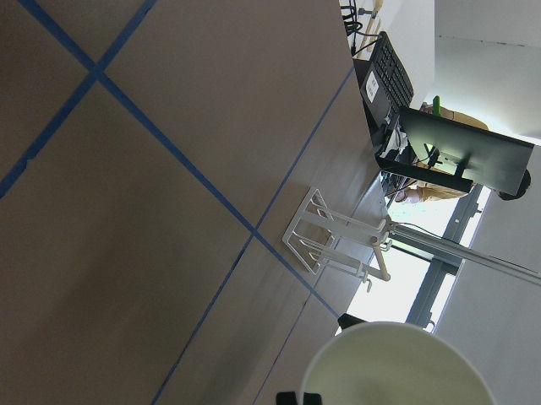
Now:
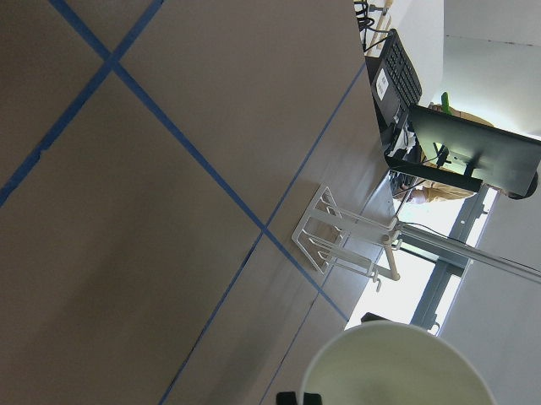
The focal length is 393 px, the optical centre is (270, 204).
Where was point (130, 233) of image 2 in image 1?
[118, 238]
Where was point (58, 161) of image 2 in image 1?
[45, 170]
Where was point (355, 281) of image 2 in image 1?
[348, 281]
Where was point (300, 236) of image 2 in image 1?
[291, 238]
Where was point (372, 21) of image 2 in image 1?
[360, 25]
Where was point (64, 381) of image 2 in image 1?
[54, 384]
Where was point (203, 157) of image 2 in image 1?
[190, 162]
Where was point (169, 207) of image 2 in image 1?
[157, 212]
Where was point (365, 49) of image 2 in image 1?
[355, 52]
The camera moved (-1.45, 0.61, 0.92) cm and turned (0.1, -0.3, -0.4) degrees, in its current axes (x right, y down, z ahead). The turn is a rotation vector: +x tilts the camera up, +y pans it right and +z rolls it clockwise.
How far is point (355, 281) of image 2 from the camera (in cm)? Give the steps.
In image 1: (348, 281)
Lens distortion: small
With the camera's turn undone = (348, 281) rotated by (-0.1, 0.3, 0.4) degrees = (350, 282)
Shift in x = 350 − 355 = -5 px, too small to triangulate
Depth ≈ 126.5 cm
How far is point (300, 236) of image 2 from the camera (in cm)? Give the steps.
In image 1: (291, 238)
Lens distortion: small
With the camera's turn undone = (291, 238) rotated by (-0.1, 0.3, 0.4) degrees = (293, 239)
Shift in x = 293 − 300 = -7 px, too small to triangulate
Depth ≈ 81.2 cm
